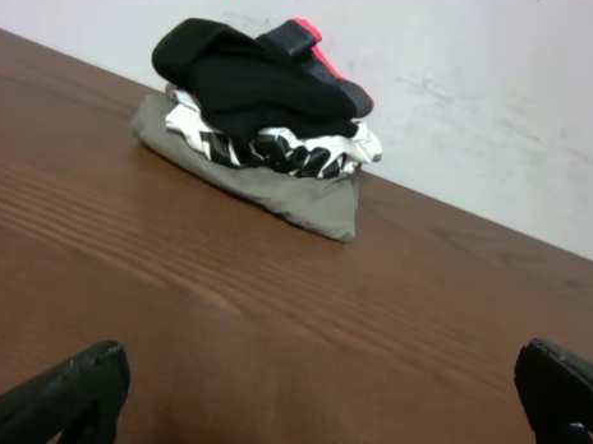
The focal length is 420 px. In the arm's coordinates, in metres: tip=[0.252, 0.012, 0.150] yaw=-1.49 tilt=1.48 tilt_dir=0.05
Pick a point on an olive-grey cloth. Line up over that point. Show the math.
Olive-grey cloth: pixel (315, 202)
Where the gripper would land: below the picture
Gap right in the picture ≈ 0.039 m
Gap up in the picture ≈ 0.313 m
Picture right, in the arm's axes = (cos(yaw), sin(yaw)) = (cos(-1.49), sin(-1.49)) = (0.081, -0.997)
Picture up, in the arm's axes = (-sin(yaw), cos(yaw)) = (0.997, 0.081)
Move = gap right × picture right + gap up × picture up = 0.039 × (0.081, -0.997) + 0.313 × (0.997, 0.081) = (0.315, -0.014) m
Target = tip + move = (0.252, 0.012) + (0.315, -0.014) = (0.567, -0.002) m
Distance to move = √(0.315² + (-0.014)²) = 0.315 m
Lined up to begin with (within 0.02 m)? 0.315 ≥ 0.02, so no
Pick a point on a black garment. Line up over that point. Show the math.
Black garment: pixel (254, 91)
Where the gripper would land: below the picture
Gap right in the picture ≈ -0.055 m
Gap up in the picture ≈ 0.354 m
Picture right, in the arm's axes = (cos(yaw), sin(yaw)) = (cos(-1.49), sin(-1.49)) = (0.081, -0.997)
Picture up, in the arm's axes = (-sin(yaw), cos(yaw)) = (0.997, 0.081)
Move = gap right × picture right + gap up × picture up = -0.055 × (0.081, -0.997) + 0.354 × (0.997, 0.081) = (0.348, 0.084) m
Target = tip + move = (0.252, 0.012) + (0.348, 0.084) = (0.600, 0.096) m
Distance to move = √(0.348² + 0.084²) = 0.358 m
Lined up to begin with (within 0.02 m)? 0.358 ≥ 0.02, so no
